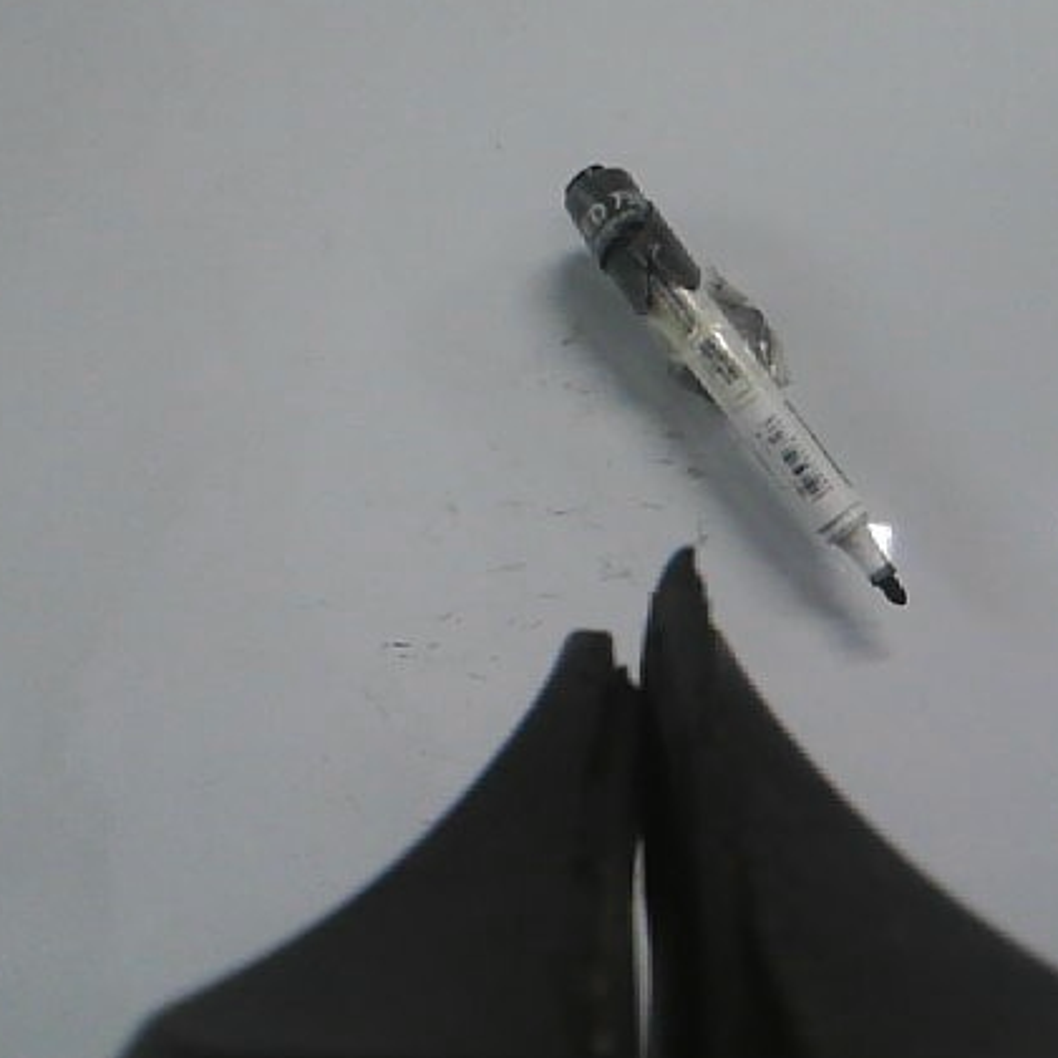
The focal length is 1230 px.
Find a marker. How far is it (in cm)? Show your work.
Position in the image: (729, 381)
Endpoints: (580, 172), (895, 572)
Size in pixels = √((895 - 580)² + (572 - 172)²) = 509 px
True size ≈ 13.1 cm
Distance = focal length · true size / size in pixels = 1230 · 13.1 / 509 = 31.7 cm
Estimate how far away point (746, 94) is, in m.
0.355
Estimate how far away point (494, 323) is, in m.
0.350
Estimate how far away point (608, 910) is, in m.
0.074
